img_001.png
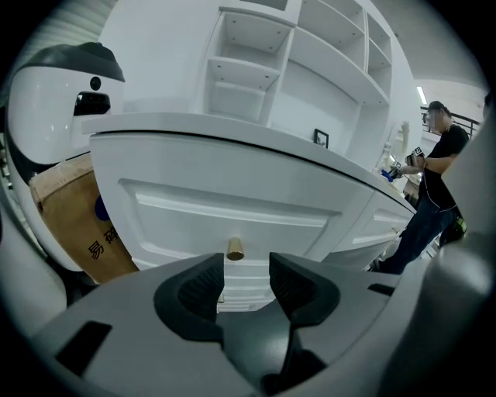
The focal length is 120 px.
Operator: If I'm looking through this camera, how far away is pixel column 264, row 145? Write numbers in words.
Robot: Ten centimetres
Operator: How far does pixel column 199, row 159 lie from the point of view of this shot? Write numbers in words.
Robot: Ten centimetres
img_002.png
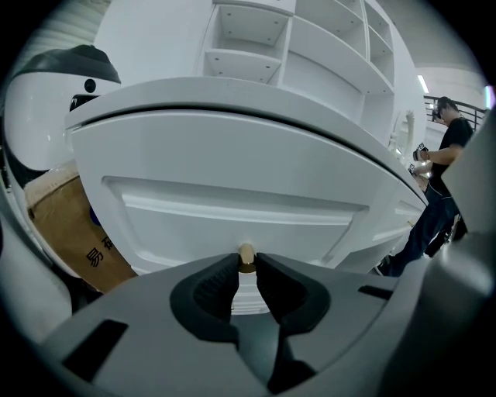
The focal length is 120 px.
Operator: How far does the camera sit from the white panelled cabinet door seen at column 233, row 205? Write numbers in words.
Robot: Eleven centimetres
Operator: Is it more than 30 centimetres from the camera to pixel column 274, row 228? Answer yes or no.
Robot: No
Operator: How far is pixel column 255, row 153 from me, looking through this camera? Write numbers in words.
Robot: Nine centimetres
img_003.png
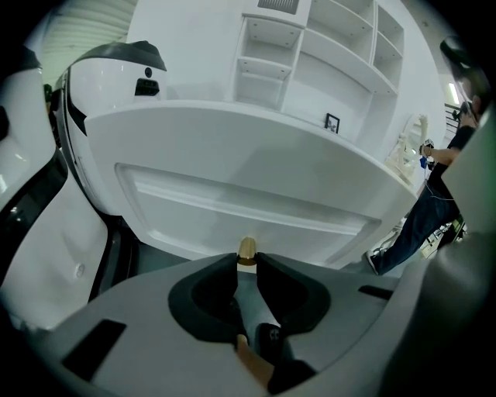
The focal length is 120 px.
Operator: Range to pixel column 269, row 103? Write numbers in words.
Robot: Sixty-seven centimetres
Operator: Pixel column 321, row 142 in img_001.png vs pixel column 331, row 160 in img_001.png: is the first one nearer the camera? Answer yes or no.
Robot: No
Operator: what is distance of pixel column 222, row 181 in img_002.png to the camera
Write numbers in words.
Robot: Ten centimetres
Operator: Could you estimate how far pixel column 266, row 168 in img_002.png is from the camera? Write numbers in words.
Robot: Ten centimetres
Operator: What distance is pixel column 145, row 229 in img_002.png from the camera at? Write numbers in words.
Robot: Eleven centimetres
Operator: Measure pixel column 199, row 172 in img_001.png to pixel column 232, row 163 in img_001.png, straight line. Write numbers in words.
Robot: Three centimetres
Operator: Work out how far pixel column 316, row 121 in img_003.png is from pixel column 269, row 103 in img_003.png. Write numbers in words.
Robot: Thirty-seven centimetres
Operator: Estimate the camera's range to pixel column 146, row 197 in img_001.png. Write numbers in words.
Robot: Twelve centimetres
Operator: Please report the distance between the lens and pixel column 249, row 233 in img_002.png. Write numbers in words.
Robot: Twelve centimetres
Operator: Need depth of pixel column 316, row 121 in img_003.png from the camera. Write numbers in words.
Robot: Seventy centimetres
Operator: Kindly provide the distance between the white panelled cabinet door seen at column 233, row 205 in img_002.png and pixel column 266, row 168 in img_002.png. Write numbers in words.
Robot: Five centimetres
